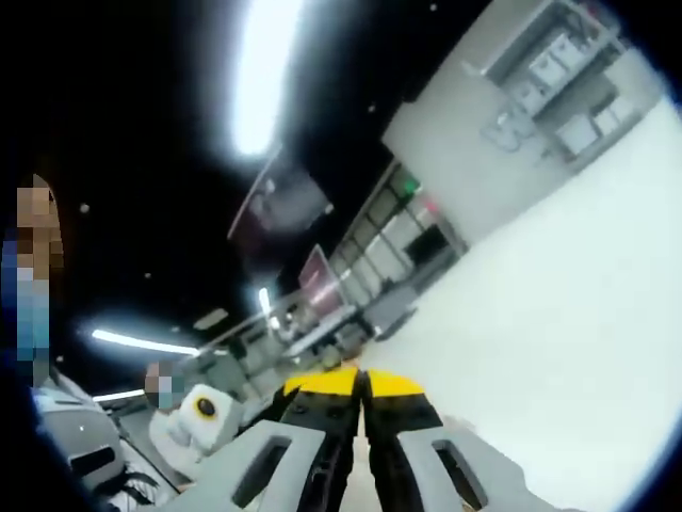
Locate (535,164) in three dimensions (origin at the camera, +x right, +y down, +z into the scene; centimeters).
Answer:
(196.2, -111.7, 171.7)

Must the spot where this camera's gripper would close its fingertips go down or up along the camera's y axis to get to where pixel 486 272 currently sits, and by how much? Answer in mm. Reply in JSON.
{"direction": "up", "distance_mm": 38}

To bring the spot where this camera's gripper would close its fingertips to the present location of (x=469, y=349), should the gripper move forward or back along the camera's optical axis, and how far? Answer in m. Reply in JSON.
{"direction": "forward", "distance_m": 0.143}

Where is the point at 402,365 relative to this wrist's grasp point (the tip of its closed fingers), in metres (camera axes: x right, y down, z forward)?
(0.071, 0.125, 0.250)

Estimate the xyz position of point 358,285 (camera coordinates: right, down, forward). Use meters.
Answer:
(0.037, 0.463, 5.477)

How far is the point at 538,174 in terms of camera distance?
1.73m

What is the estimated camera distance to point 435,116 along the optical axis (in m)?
2.31

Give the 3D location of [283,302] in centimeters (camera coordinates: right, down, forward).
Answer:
(-158.8, 78.5, 469.1)

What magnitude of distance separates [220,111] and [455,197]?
274.9 centimetres

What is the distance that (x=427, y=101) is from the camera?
2260 mm

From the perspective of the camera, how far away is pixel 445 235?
9.004 ft

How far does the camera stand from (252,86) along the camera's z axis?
3.630 feet

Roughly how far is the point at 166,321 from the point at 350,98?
5.19 meters

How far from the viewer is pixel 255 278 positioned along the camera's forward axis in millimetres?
982

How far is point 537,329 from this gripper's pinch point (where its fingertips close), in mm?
199

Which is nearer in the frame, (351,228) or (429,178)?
(429,178)

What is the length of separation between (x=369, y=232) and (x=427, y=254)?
5.481 ft

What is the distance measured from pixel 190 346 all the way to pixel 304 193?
5.30 meters

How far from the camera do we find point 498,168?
207.4 centimetres

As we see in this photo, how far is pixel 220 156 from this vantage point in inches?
69.56

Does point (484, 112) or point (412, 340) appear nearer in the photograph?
point (412, 340)

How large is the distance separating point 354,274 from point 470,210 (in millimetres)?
3425

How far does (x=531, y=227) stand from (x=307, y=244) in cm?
78.1

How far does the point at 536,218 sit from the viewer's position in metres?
0.61

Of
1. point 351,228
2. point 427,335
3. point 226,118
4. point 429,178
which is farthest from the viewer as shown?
point 351,228

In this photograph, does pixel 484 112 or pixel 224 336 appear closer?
pixel 484 112

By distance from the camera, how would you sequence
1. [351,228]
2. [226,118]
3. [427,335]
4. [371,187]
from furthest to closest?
1. [351,228]
2. [371,187]
3. [226,118]
4. [427,335]
